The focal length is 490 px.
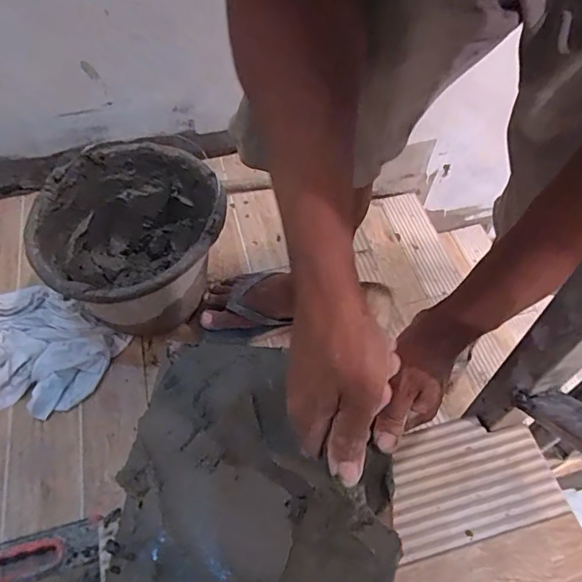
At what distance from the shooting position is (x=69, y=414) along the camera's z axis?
2.395 feet

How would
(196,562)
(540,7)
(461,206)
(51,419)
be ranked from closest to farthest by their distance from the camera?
1. (196,562)
2. (540,7)
3. (51,419)
4. (461,206)

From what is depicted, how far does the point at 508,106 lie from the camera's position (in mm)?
991

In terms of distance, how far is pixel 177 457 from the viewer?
0.435 m

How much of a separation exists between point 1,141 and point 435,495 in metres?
0.907

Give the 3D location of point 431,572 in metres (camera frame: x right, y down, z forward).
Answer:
(0.114, 0.228, 0.399)

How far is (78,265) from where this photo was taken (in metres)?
0.764

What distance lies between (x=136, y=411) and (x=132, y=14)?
64.1 cm

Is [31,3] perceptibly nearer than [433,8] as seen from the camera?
No

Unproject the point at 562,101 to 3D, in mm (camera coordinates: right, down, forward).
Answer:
(285, -199, 517)

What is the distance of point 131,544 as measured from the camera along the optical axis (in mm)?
396

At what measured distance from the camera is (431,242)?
3.990 ft

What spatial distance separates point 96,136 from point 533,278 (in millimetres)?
808

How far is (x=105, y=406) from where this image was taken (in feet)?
2.448

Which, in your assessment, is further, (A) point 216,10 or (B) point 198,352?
(A) point 216,10

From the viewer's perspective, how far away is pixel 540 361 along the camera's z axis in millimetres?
355

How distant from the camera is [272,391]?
0.463 meters

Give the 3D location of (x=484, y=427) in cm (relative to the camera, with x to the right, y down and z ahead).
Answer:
(18.4, 12.9, 46.6)

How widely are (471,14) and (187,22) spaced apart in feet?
1.954

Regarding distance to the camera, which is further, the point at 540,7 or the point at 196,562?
the point at 540,7

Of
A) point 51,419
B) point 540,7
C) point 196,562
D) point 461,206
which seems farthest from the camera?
point 461,206

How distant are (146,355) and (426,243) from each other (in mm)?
743

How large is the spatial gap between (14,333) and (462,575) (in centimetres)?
71.0
